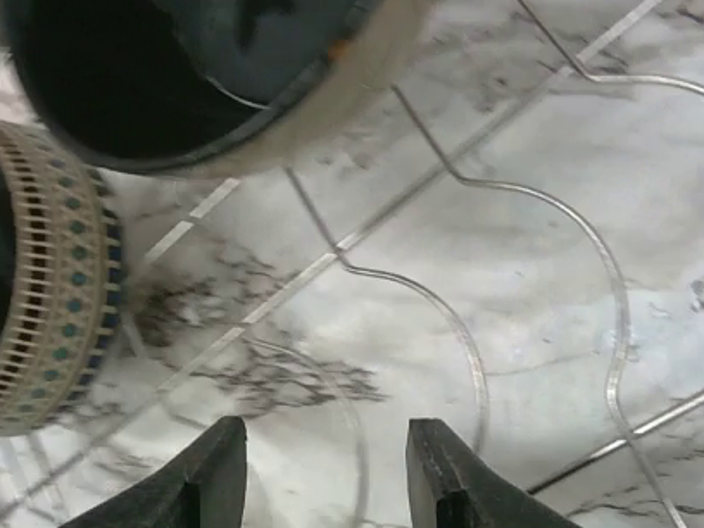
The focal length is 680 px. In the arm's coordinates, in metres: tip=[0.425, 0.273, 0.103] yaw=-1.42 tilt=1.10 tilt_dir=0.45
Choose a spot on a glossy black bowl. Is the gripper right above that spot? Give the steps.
Glossy black bowl: pixel (138, 2)
Where the gripper would land: (461, 432)
Error right in the picture ≈ -0.053 m
Error up in the picture ≈ 0.114 m
Picture right, in the arm's axes = (cos(yaw), sin(yaw)) = (cos(-1.42), sin(-1.42)) = (0.150, -0.989)
Picture up, in the arm's axes = (-sin(yaw), cos(yaw)) = (0.989, 0.150)
Move = error right · picture right + error up · picture up = -0.053 · (0.150, -0.989) + 0.114 · (0.989, 0.150) = (0.105, 0.070) m
New position = tip + move = (0.425, 0.273) + (0.105, 0.070) = (0.530, 0.343) m
Distance to move = √(0.105² + 0.070²) = 0.126 m
Lined up (within 0.02 m)? 0.126 ≥ 0.02, so no
